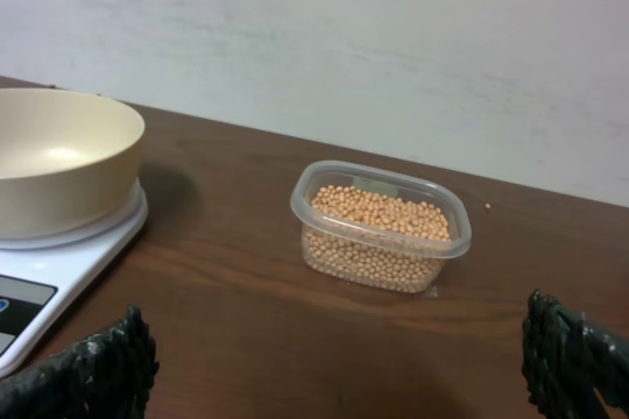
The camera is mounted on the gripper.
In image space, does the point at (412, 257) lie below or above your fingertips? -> above
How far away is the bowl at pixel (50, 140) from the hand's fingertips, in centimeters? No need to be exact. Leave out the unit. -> 38
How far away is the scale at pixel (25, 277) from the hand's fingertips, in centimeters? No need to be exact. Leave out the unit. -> 28
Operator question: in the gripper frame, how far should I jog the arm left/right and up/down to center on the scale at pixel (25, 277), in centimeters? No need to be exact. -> 22 left, 8 down
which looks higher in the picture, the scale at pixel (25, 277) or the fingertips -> the scale at pixel (25, 277)
